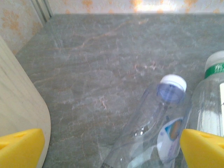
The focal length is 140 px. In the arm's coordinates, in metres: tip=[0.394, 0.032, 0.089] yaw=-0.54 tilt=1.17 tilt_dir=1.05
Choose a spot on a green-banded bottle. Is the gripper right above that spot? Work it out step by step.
Green-banded bottle: pixel (213, 91)
Spot straight below the gripper: (114, 149)
Error right in the image ≈ 0.100 m
Error up in the image ≈ 0.049 m
Image right, in the arm's axes = (cos(yaw), sin(yaw)) = (cos(-0.54), sin(-0.54)) = (0.858, -0.514)
Image up, in the arm's axes = (-sin(yaw), cos(yaw)) = (0.514, 0.858)
Move = error right × image right + error up × image up = 0.100 × (0.858, -0.514) + 0.049 × (0.514, 0.858) = (0.111, -0.009) m
New position = tip + move = (0.394, 0.032) + (0.111, -0.009) = (0.505, 0.023) m
Distance to move = √(0.111² + (-0.009)²) = 0.111 m
Lined up (within 0.02 m)? 0.111 ≥ 0.02, so no
